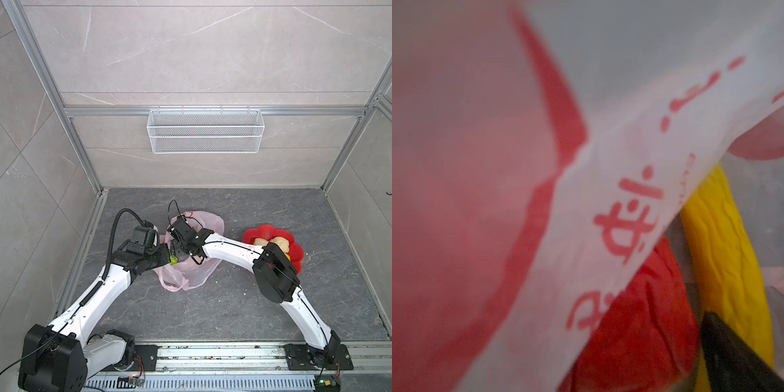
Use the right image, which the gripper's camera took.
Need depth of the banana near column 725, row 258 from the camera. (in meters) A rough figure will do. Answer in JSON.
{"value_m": 0.09}
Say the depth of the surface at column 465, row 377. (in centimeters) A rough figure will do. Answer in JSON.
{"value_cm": 7}
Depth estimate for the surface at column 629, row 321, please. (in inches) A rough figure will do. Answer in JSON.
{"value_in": 3}
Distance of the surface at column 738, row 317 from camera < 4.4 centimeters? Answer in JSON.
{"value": false}
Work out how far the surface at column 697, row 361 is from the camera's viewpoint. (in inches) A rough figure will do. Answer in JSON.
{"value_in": 3}
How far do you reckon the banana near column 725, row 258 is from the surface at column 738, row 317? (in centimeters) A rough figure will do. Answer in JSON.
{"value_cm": 2}
